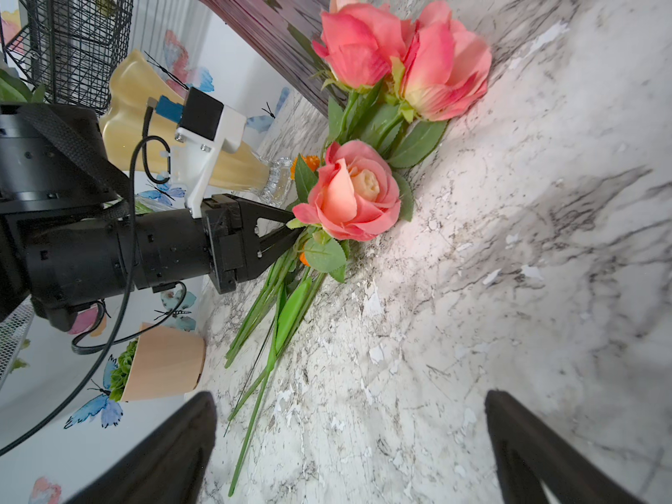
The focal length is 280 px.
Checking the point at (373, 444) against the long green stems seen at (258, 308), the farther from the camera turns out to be the long green stems seen at (258, 308).
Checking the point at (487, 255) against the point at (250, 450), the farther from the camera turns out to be the point at (250, 450).
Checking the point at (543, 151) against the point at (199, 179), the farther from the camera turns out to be the point at (199, 179).
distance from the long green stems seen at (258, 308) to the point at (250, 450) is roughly 16 cm
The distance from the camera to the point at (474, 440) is 15 cm.
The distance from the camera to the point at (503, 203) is 17 cm.
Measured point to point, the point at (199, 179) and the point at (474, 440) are 24 cm apart.
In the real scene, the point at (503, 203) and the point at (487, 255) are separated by 3 cm, point to point.
